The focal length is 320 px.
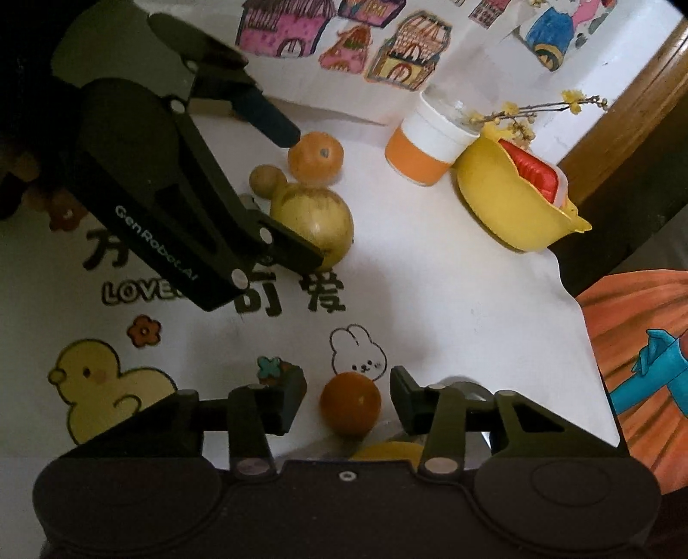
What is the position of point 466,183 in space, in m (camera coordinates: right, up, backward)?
(0.151, 0.142, -0.371)

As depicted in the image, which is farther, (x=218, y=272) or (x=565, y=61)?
(x=565, y=61)

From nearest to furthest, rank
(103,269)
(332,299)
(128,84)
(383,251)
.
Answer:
1. (128,84)
2. (103,269)
3. (332,299)
4. (383,251)

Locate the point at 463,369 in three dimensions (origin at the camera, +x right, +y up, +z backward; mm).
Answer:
(91, -57, -235)

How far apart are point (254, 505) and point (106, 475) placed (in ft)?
0.103

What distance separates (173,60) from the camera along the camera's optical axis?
93 mm

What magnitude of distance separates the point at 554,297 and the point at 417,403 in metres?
0.399

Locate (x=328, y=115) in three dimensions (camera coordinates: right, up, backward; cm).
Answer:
(-2.0, 19.9, -31.6)

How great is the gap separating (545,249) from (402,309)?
354 mm

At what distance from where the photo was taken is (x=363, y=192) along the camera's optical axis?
0.299 metres

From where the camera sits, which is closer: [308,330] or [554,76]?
[308,330]

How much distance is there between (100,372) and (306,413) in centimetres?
11.1

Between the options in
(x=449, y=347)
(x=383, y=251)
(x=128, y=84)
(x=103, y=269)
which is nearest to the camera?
(x=128, y=84)

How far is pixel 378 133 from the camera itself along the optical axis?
35.9 cm

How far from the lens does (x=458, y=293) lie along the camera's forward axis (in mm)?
284

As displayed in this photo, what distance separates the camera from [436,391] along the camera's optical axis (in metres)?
0.099

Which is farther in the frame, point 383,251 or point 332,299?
point 383,251

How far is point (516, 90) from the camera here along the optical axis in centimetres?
34.1

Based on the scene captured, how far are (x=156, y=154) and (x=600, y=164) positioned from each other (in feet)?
1.827

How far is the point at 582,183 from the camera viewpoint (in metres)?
0.389

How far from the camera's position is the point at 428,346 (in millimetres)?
231

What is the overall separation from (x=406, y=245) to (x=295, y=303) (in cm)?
13.2

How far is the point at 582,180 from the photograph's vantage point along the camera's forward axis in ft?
1.270
